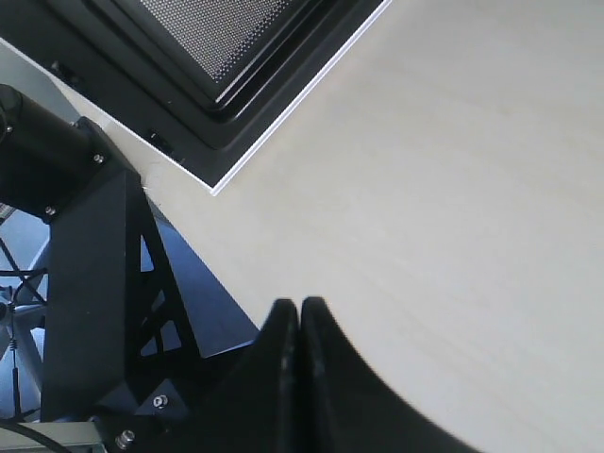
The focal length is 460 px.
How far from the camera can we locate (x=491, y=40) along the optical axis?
387mm

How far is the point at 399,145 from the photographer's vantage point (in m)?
0.384

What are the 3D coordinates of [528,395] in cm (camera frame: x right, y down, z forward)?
(13.6, 11.2, 27.9)

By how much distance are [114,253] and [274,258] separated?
0.569 feet

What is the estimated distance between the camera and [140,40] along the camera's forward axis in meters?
0.304

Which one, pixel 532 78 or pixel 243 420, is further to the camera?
pixel 532 78

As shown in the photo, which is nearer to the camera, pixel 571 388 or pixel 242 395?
pixel 242 395

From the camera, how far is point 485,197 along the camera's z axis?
0.337 meters

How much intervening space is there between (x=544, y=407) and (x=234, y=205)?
282 mm

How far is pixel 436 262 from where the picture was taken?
0.333 metres

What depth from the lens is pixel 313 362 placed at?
8.6cm

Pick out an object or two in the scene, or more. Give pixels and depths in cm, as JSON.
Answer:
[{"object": "pale wooden table", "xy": [453, 188], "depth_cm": 35.0}]

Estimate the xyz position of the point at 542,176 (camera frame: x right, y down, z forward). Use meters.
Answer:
(0.169, -0.022, 0.327)

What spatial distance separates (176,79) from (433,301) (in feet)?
0.788

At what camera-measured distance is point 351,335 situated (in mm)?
337

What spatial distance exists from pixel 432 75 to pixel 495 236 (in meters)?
0.153

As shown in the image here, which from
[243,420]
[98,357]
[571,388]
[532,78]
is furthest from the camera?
[98,357]

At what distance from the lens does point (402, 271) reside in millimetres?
341
